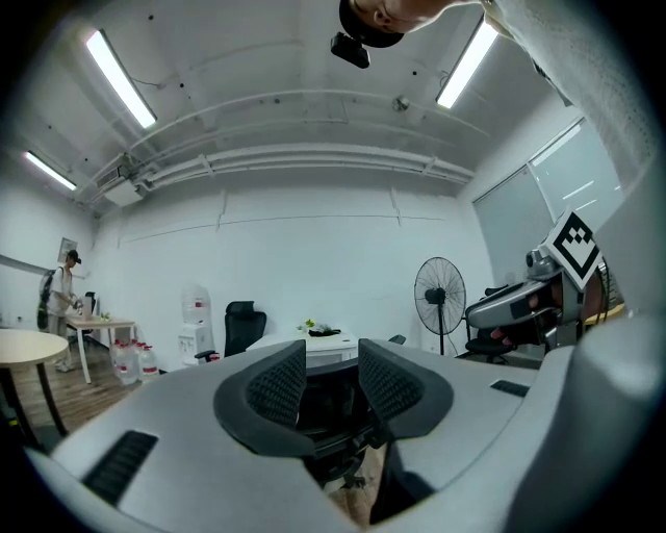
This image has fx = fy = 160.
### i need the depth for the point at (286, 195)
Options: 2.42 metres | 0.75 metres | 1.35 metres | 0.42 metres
2.42 metres

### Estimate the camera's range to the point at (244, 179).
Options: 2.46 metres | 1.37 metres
2.46 metres

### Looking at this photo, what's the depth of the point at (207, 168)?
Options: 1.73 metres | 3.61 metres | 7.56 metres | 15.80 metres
1.73 metres

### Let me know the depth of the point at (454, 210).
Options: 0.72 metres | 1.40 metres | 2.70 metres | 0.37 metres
2.70 metres

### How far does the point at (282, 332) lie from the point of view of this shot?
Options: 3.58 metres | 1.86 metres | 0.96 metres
1.86 metres

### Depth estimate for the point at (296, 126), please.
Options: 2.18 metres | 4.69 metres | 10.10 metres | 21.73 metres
2.18 metres

